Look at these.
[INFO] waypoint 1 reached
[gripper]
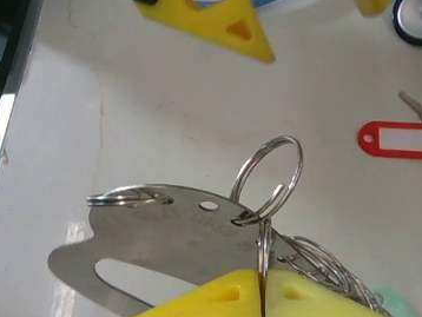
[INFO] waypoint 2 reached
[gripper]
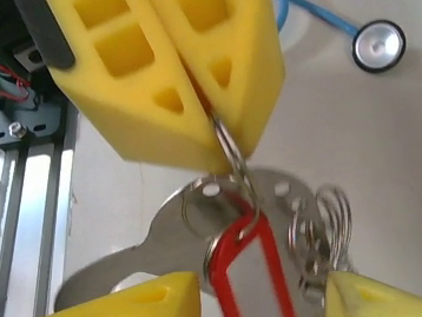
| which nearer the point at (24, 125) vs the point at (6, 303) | The point at (6, 303). |
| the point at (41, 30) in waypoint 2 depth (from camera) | 0.099 m. |
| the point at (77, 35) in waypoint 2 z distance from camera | 0.097 m. |
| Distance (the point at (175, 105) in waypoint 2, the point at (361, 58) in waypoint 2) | 0.322 m. |
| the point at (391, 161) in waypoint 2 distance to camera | 0.333 m. |
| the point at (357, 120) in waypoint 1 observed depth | 0.264 m. |
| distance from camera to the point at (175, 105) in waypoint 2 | 0.095 m. |
